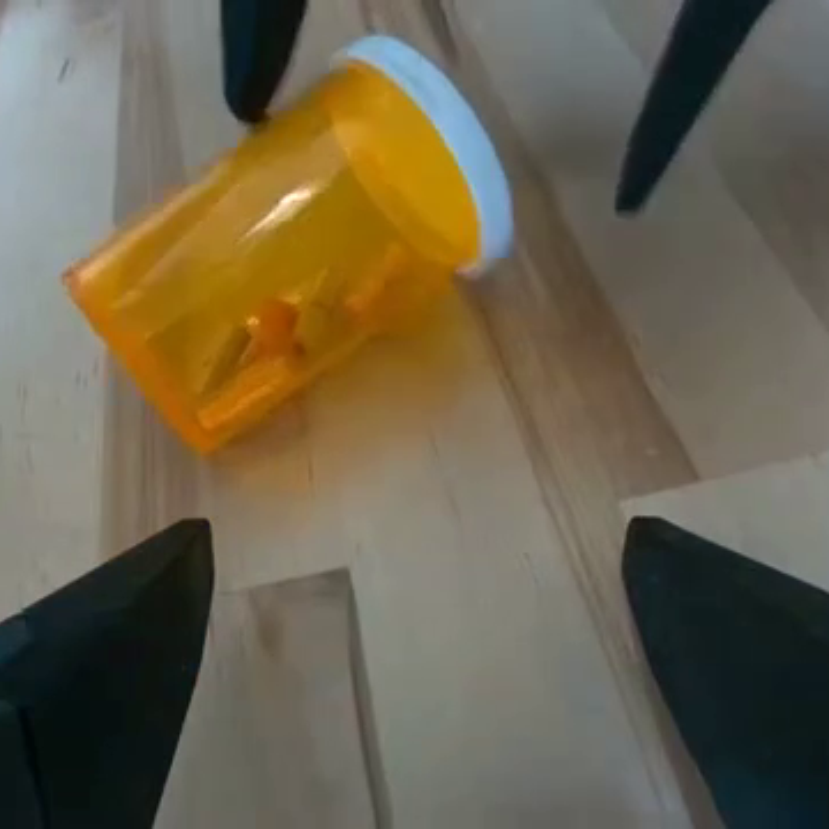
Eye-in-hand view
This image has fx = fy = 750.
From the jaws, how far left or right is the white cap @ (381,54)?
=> About 6 mm left, I think.
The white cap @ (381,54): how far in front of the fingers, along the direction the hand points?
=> The white cap @ (381,54): 32 mm.
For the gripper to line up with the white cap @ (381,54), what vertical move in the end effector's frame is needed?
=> Nudge it 70 mm up.
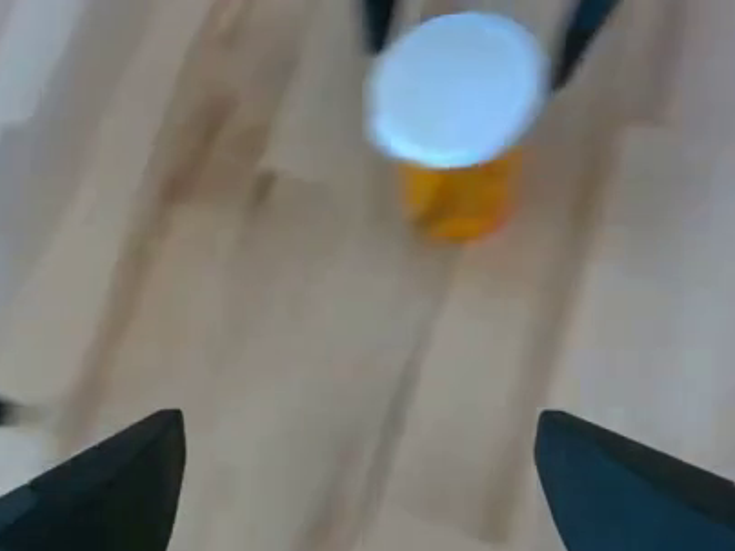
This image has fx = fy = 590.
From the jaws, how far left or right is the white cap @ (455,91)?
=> About 29 mm right, I think.
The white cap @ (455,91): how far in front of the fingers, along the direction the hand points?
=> The white cap @ (455,91): 75 mm.
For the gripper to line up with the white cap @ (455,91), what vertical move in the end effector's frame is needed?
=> Nudge it 62 mm up.
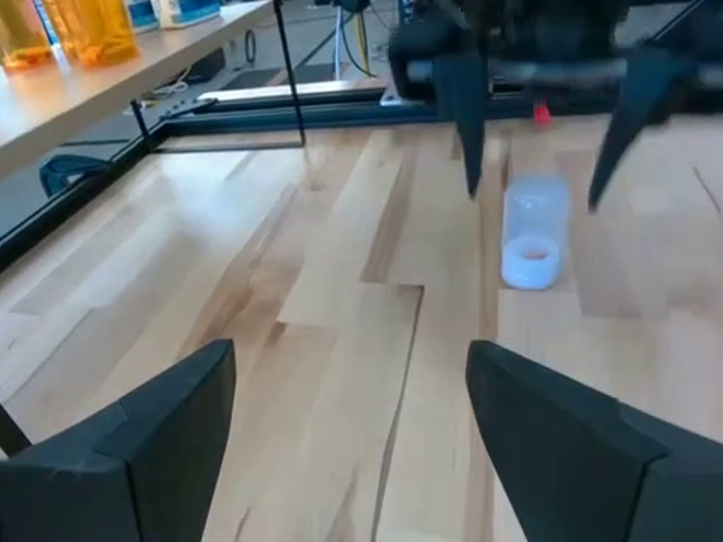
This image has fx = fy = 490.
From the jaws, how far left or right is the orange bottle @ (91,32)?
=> About 155 mm left, I think.
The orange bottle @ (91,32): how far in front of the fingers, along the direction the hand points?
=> The orange bottle @ (91,32): 258 mm.
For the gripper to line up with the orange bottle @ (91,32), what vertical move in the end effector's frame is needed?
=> Nudge it 97 mm up.
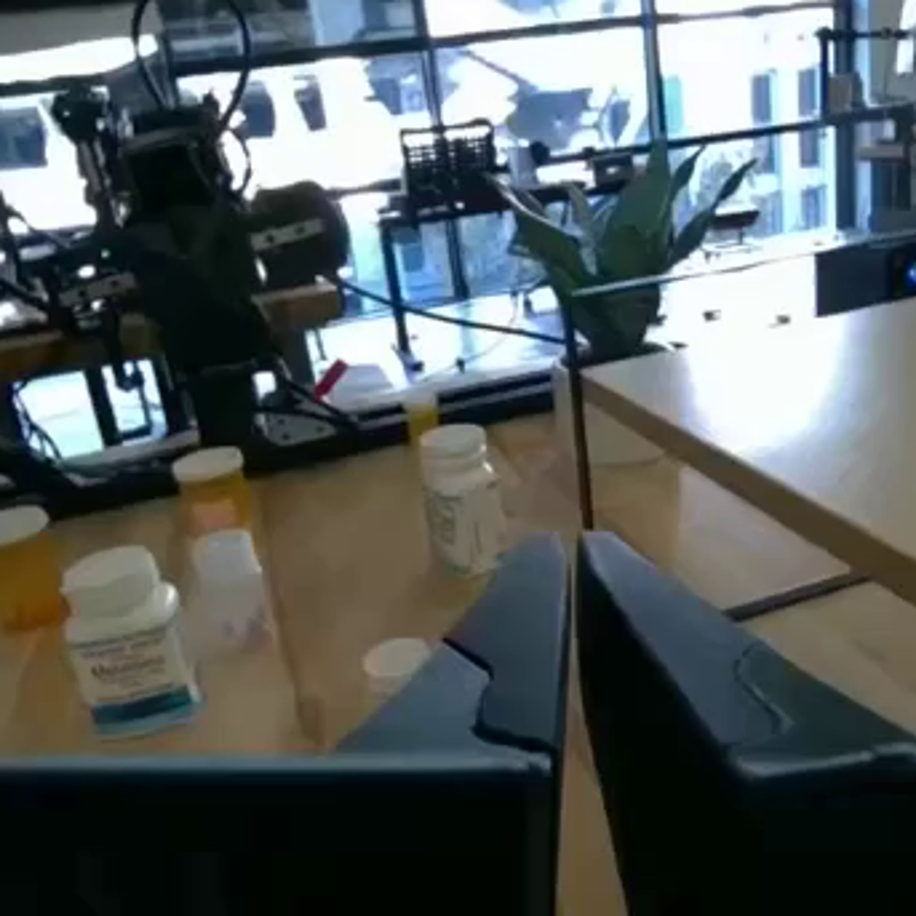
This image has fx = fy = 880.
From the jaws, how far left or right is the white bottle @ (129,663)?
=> About 188 mm left, I think.
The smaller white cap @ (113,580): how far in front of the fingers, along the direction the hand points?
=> The smaller white cap @ (113,580): 254 mm.
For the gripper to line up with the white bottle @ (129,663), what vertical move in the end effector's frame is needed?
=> Nudge it 182 mm down.
